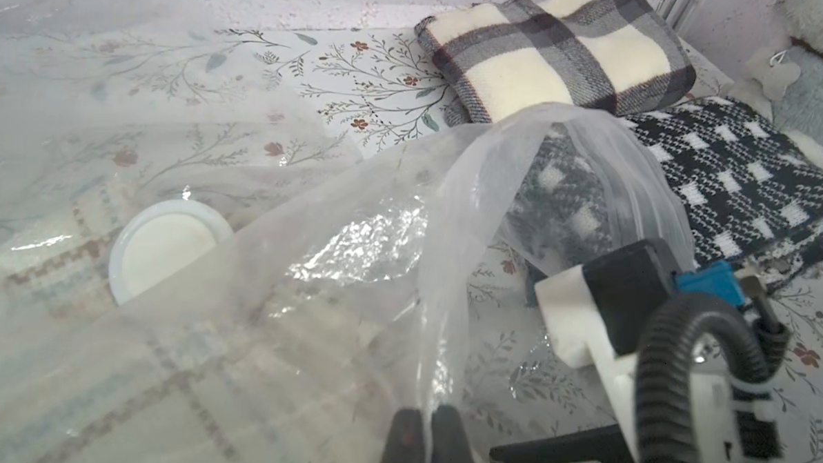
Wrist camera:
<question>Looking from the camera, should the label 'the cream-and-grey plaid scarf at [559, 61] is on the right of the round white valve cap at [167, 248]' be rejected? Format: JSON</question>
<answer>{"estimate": "no"}</answer>
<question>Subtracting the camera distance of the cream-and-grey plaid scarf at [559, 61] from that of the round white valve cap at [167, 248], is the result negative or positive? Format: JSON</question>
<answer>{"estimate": "negative"}</answer>
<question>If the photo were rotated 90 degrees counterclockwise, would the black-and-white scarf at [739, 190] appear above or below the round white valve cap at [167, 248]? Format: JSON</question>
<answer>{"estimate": "above"}</answer>
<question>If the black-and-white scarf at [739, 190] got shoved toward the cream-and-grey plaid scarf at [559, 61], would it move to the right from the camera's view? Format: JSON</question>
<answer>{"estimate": "no"}</answer>
